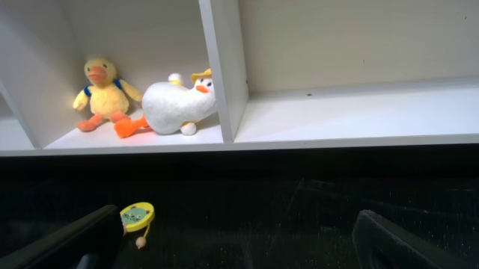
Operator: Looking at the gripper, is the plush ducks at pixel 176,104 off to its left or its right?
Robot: Left.
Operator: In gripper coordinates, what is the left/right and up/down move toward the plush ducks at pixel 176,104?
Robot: Left by 9.3 cm and down by 5.1 cm.
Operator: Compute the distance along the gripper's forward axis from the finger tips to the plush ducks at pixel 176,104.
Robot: 25.3 cm.
